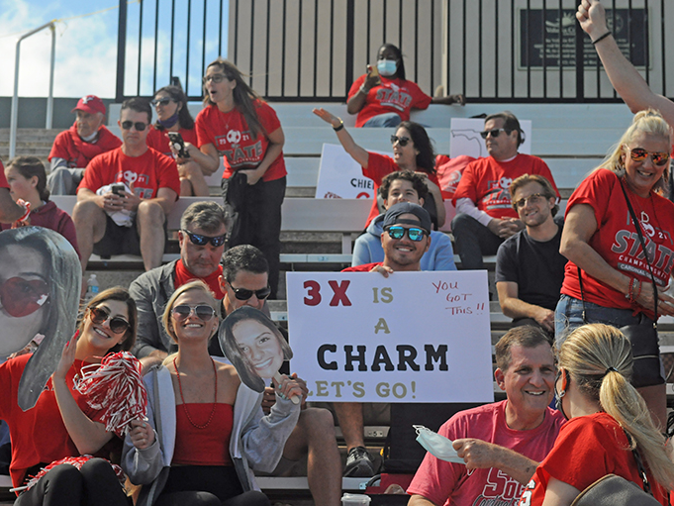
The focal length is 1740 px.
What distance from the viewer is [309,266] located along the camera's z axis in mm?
11948

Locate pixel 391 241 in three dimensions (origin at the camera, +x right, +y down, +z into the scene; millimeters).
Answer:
(257, -56, 8209)

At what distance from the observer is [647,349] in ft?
22.1

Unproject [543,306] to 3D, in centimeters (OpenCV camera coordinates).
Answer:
(106, 27, 891)

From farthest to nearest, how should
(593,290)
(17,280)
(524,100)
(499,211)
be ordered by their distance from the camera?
(524,100) > (499,211) > (593,290) > (17,280)

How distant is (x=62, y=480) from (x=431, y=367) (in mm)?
2470

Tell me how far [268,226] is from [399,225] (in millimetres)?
3210

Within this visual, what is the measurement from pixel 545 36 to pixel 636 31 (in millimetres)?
1261

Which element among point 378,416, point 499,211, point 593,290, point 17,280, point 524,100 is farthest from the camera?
point 524,100

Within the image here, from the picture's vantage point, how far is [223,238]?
8896 mm

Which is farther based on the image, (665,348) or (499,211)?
(499,211)

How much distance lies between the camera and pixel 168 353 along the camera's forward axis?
7949 millimetres

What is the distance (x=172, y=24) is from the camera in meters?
20.4

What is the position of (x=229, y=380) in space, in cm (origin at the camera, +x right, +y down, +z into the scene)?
(-42, 50, 680)

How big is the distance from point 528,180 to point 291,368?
2297mm

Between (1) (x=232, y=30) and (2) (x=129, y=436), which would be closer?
(2) (x=129, y=436)

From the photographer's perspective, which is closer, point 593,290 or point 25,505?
point 25,505

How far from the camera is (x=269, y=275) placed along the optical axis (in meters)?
10.6

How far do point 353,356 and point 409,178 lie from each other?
226cm

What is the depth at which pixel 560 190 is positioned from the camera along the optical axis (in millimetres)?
14772

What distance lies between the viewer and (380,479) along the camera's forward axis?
22.9 ft

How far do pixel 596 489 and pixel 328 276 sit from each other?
13.9 ft

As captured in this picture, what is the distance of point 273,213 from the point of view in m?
11.5
